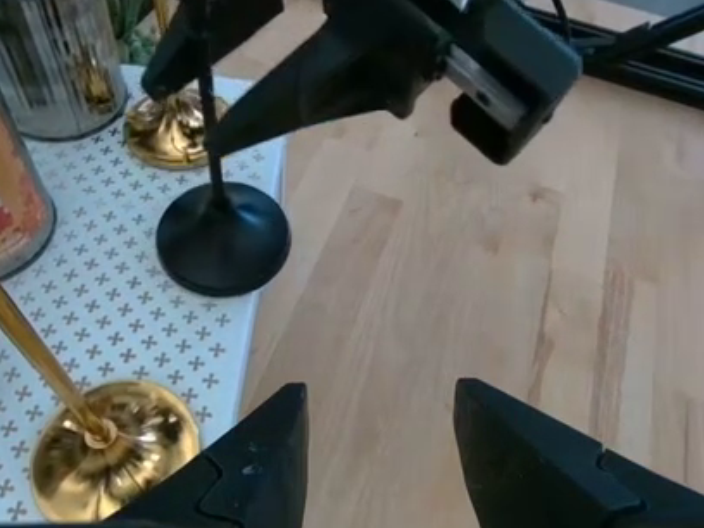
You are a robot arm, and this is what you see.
How far forward is the greyish cup at pixel (52, 49), measured from the fingertips along where the gripper points? No need to be exact.
21 centimetres
Left or right: where is the greyish cup at pixel (52, 49) relative to the jaws?
left
Which way is the black stemmed holder at pixel (221, 237) from the gripper, left or right?
left
In the approach direction, what's the distance between the fingertips and the black stemmed holder at pixel (221, 237)? No need to be exact.
17 centimetres
